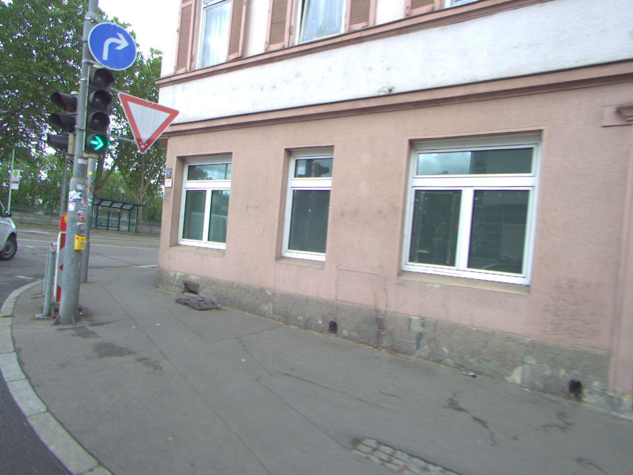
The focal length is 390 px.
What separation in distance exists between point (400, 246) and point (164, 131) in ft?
12.2

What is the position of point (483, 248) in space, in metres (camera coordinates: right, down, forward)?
(2.17, 0.14, 5.20)

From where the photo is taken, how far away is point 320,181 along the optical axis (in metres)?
6.53

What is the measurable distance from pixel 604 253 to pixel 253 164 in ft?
17.2

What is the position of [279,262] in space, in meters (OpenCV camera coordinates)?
(-0.64, 0.42, 6.72)

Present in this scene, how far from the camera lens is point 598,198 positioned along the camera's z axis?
4.42 meters

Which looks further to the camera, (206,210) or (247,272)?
(206,210)

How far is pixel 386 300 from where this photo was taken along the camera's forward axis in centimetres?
561

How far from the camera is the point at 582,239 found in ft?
14.7

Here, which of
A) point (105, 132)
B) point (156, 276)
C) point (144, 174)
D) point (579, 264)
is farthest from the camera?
point (144, 174)

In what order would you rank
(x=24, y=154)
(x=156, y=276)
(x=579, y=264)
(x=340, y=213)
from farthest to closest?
1. (x=24, y=154)
2. (x=156, y=276)
3. (x=340, y=213)
4. (x=579, y=264)

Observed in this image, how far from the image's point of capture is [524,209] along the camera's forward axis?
16.4 ft

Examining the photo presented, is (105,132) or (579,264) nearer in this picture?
(579,264)

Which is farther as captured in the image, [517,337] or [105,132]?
[105,132]

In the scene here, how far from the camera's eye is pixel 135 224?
120ft

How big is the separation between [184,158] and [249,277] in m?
3.04

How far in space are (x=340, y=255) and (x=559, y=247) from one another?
9.29 ft

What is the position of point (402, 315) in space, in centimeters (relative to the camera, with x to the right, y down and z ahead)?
(119, 105, 548)

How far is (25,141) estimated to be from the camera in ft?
105

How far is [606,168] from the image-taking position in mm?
4392

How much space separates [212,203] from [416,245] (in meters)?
4.34

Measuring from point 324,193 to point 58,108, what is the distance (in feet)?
13.1

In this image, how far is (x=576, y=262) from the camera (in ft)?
14.8
